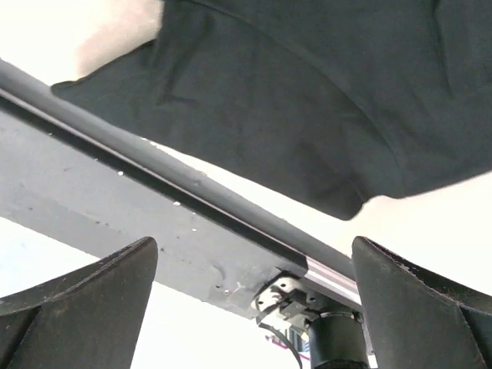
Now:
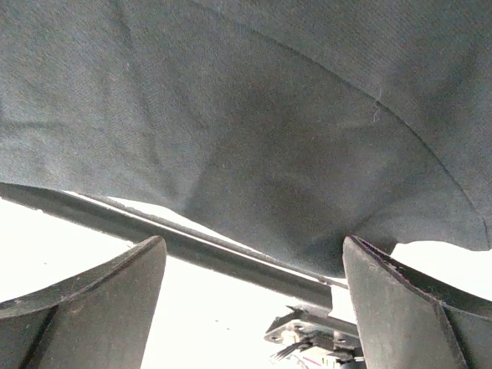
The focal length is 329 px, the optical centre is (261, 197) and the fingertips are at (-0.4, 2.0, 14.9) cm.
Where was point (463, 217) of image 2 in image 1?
[394, 171]
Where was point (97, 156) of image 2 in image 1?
[206, 123]
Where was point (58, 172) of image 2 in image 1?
[176, 132]
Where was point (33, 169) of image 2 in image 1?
[164, 128]
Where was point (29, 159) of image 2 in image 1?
[166, 121]
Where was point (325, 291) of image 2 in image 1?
[302, 257]
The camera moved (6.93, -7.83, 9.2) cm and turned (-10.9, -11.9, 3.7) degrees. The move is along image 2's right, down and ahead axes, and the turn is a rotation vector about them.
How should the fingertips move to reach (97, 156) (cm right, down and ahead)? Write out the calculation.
In image 1: (206, 123)
Lens distortion: small
Corrected for the turn = (206, 123) rotated by (10.9, 11.9, -3.7) degrees = (267, 57)
Disparity in x = 267 - 97 = 170 px
Pixels from centre = 267 - 261 = 6 px
Depth = (focal length × move right - pixels from centre × move ahead) / disparity = (329 × 6.93 - 6 × 9.2) / 170 = (2279.97 - 55.2) / 170 = 2224.77 / 170 = 13.1 cm
Right of the camera = (x - centre x) × depth / focal length = (97 - 261) × 13.1 / 329 = -6.5 cm
Down from the camera = (y - centre y) × depth / focal length = (156 - 197) × 13.1 / 329 = -1.6 cm
From the fingertips = (right, down, depth) - fingertips = (-6.5, -1.6, 13.1) - (-0.4, 2.0, 14.9) = (-6.1, -3.6, -1.8) cm
Between the fingers? no
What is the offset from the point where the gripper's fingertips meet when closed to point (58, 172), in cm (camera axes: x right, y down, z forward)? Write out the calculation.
In image 1: (176, 132)
Lens distortion: small
Corrected for the turn = (176, 132) rotated by (10.9, 11.9, -3.7) degrees = (237, 71)
Disparity in x = 237 - 58 = 179 px
Pixels from centre = 237 - 261 = -24 px
Depth = (focal length × move right - pixels from centre × move ahead) / disparity = (329 × 6.93 - (-24) × 9.2) / 179 = (2279.97 - (-220.8)) / 179 = 2500.77 / 179 = 14.0 cm
Right of the camera ≈ -8.8 cm
Down from the camera ≈ -1.1 cm
From the fingertips = (right, down, depth) - fingertips = (-8.8, -1.1, 14.0) - (-0.4, 2.0, 14.9) = (-8.4, -3.1, -0.9) cm
Between the fingers? no
